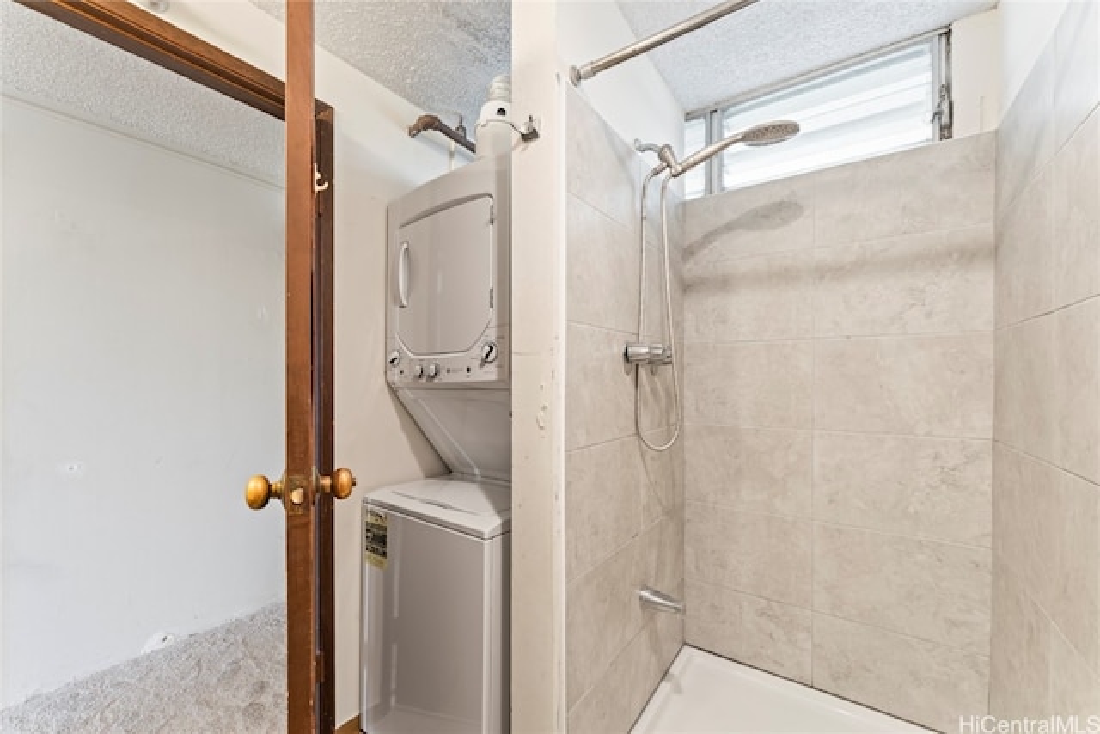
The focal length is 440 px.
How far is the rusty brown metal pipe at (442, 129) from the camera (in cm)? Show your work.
Endpoints: (408, 127), (475, 145)
True size ~ 26.6 cm
Apparent size = sqrt((475 - 408)**2 + (145 - 127)**2) = 69 px
Distance = focal length * true size / apparent size = 440 * 26.6 / 69 = 169.6 cm
